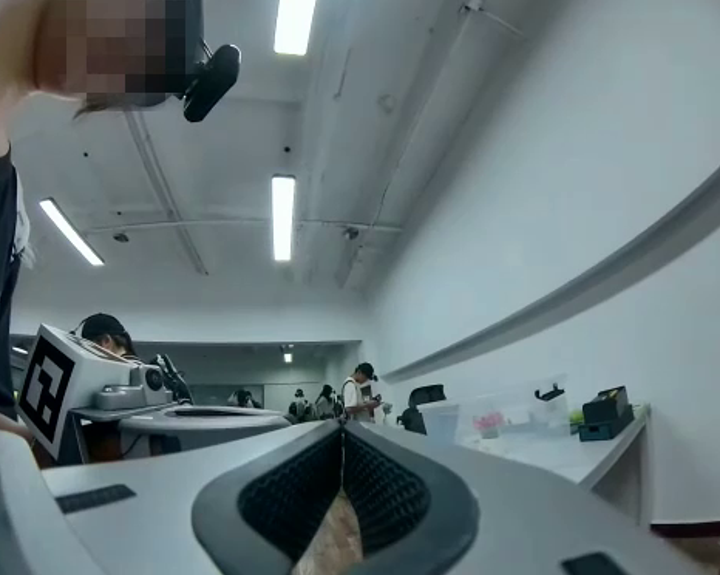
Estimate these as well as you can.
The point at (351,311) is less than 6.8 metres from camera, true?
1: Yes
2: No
1
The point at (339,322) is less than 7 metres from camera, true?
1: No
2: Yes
2
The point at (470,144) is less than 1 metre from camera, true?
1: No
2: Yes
1
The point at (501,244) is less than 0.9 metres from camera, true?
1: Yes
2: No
2
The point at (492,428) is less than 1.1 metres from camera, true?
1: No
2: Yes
2
